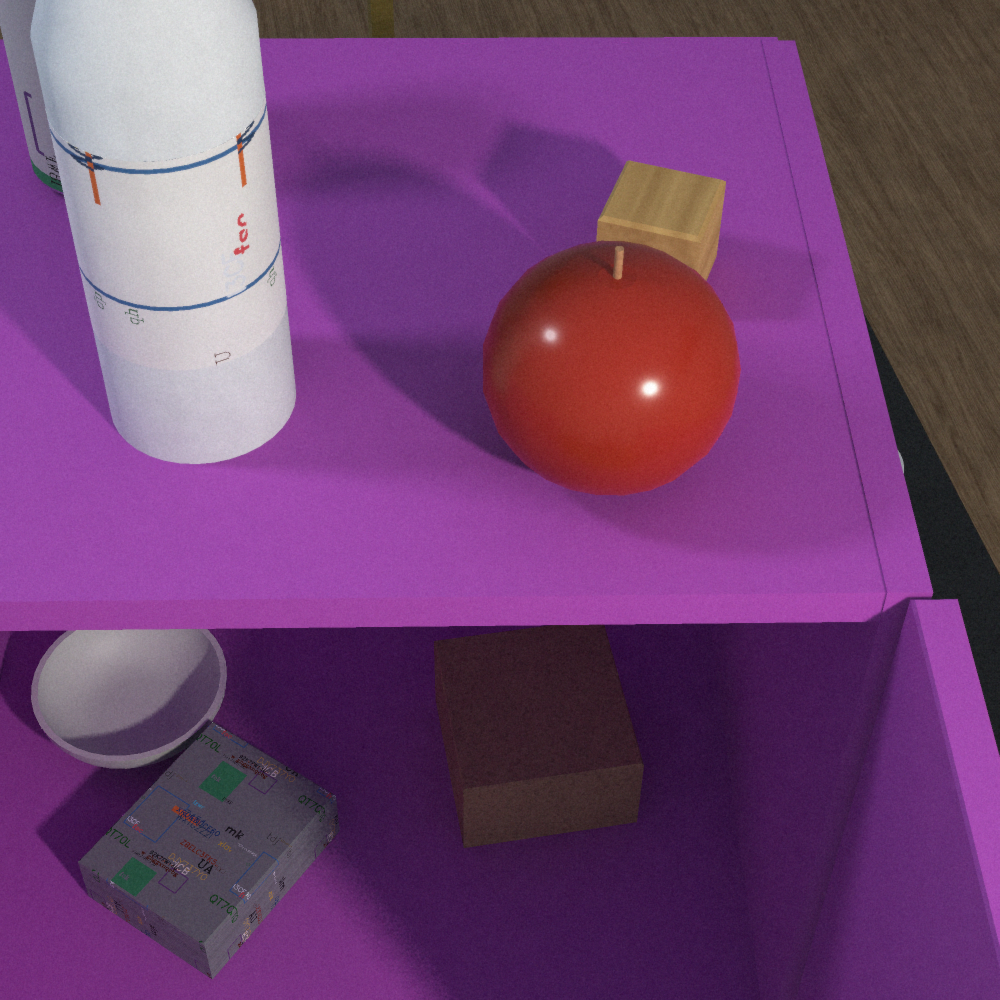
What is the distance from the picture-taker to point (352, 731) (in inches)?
32.58

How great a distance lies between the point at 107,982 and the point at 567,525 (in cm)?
34.4

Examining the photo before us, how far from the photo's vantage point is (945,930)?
477 mm

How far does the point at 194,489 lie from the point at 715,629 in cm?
38.4

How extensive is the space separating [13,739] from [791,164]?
0.450 meters

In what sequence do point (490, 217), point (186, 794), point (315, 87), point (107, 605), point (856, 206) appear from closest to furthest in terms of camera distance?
point (107, 605) < point (490, 217) < point (315, 87) < point (186, 794) < point (856, 206)

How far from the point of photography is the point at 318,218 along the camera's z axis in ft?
2.063

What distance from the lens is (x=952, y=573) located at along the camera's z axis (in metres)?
1.300

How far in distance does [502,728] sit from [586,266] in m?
0.320

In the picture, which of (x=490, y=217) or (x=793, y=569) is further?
(x=490, y=217)

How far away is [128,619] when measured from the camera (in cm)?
51.2

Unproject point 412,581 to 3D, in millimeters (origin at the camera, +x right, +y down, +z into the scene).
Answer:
(-26, 24, 512)

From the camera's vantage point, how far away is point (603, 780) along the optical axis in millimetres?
763

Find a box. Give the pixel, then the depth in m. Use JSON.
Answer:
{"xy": [210, 848], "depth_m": 0.748}

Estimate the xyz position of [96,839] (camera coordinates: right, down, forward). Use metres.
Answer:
(-0.183, 0.154, 0.786)

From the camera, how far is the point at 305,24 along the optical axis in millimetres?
3300

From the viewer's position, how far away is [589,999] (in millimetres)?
735

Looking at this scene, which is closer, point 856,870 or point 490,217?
point 856,870
